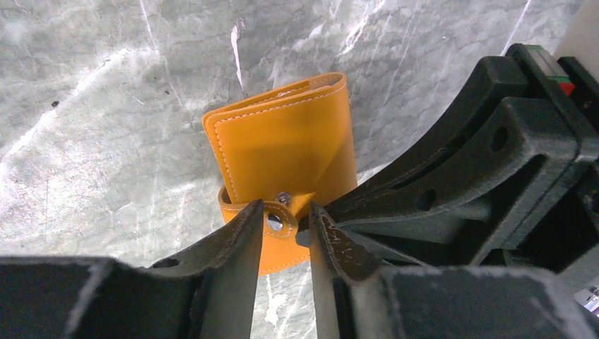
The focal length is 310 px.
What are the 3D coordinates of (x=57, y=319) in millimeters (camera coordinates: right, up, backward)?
(-24, -15, -30)

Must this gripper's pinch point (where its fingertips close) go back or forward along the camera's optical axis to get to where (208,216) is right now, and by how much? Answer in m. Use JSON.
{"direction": "forward", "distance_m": 0.029}

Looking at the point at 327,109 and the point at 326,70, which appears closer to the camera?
the point at 327,109

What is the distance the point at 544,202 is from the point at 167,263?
0.349ft

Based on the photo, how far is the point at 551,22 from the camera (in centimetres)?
20.4

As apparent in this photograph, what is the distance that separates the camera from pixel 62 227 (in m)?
0.153

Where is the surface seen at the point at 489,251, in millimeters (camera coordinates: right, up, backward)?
(71, -30, -112)

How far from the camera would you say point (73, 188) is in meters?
0.147

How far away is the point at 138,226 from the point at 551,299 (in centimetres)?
17.7

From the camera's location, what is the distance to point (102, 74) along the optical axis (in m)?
0.130

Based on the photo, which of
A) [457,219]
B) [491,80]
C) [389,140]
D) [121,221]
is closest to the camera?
[491,80]

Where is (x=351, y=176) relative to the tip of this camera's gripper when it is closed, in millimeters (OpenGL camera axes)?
(36, 15, -22)

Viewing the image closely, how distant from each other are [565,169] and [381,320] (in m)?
0.078

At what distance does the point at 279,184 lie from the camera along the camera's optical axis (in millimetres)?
153

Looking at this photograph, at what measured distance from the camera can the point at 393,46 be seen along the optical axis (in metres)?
0.172

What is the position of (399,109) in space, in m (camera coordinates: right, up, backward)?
(0.064, 0.039, -0.193)

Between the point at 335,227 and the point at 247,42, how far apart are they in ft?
0.317

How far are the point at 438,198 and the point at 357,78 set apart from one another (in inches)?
3.62

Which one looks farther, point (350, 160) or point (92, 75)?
point (350, 160)

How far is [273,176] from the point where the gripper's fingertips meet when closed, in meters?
0.016

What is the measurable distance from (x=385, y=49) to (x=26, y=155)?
184 mm

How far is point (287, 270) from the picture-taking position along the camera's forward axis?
221 mm

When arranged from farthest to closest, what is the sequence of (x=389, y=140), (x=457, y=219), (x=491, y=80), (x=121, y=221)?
1. (x=389, y=140)
2. (x=121, y=221)
3. (x=457, y=219)
4. (x=491, y=80)

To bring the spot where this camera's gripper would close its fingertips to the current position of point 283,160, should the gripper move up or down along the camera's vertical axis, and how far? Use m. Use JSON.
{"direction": "up", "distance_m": 0.023}

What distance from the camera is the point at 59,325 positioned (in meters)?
0.030

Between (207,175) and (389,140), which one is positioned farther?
(389,140)

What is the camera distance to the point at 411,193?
0.119 metres
